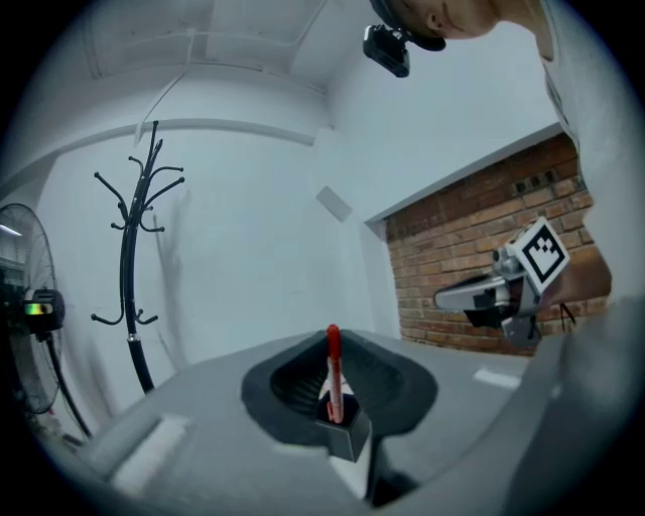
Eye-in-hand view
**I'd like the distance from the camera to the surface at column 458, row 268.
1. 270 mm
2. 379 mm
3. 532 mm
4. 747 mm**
3

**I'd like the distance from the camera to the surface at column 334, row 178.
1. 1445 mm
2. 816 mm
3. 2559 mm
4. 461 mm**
2

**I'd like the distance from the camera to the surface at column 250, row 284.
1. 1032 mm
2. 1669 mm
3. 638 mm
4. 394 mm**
3

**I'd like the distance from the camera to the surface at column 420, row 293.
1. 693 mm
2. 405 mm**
1

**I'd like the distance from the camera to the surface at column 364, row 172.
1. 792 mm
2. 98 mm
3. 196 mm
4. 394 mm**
1

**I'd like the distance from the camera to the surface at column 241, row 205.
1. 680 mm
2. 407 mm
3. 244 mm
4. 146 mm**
1

